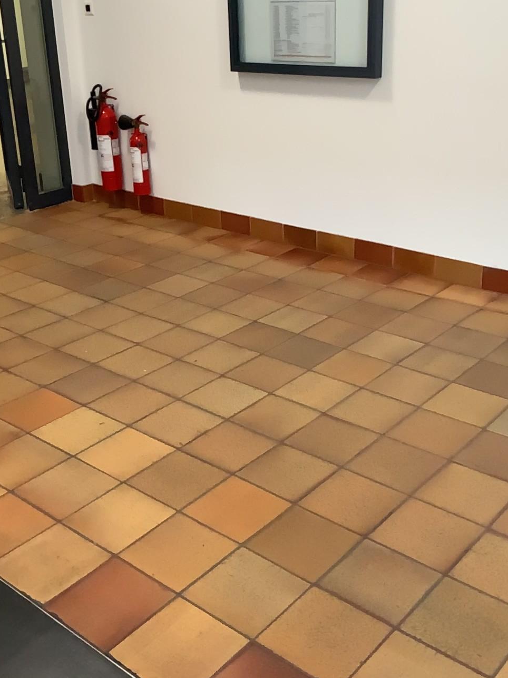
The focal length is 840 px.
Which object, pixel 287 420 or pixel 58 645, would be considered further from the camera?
pixel 287 420

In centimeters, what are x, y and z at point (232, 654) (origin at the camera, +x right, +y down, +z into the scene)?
(-5, 74, 204)

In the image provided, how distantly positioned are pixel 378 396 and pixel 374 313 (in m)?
0.80

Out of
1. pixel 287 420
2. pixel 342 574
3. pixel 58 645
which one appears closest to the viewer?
pixel 58 645

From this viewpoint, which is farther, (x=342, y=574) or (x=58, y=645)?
(x=342, y=574)

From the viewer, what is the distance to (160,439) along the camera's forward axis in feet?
9.57

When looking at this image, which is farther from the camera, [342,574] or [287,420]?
[287,420]

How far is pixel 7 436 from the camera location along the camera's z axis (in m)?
2.95

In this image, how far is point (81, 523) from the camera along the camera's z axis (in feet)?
8.22

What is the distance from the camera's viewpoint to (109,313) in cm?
395

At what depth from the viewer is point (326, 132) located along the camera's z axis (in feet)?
14.7

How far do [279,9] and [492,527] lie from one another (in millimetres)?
3045

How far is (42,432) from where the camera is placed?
9.74 feet

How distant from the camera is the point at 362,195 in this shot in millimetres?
4478

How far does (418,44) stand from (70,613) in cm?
303

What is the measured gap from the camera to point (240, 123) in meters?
4.82

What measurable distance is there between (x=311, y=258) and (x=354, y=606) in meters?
2.68

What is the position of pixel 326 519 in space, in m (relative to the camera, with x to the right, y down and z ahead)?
(0.21, 0.52, 2.50)

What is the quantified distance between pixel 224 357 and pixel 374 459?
3.09 feet

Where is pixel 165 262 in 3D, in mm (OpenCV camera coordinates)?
(-490, -422, 4602)

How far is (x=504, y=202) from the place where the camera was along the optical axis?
13.0 feet

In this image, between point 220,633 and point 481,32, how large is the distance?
2878mm

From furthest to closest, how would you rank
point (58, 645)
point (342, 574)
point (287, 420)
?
point (287, 420), point (342, 574), point (58, 645)
